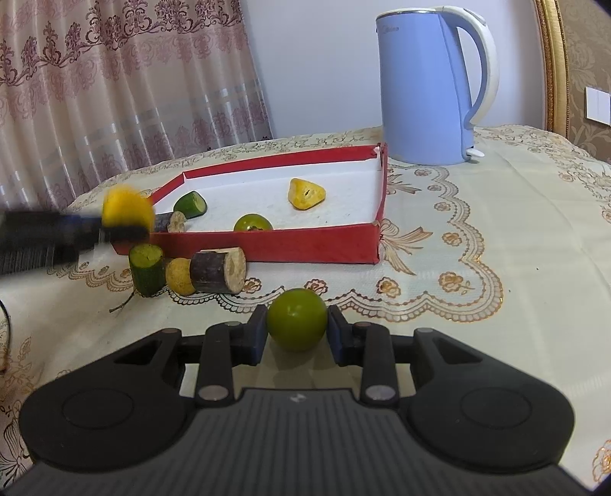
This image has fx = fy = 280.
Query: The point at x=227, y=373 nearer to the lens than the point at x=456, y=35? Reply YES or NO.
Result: YES
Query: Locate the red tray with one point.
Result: x=306, y=244
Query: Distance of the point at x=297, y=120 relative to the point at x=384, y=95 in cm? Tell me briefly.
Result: Approximately 97.4 cm.
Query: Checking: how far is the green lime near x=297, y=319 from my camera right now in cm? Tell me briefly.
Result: Approximately 12.8 cm.
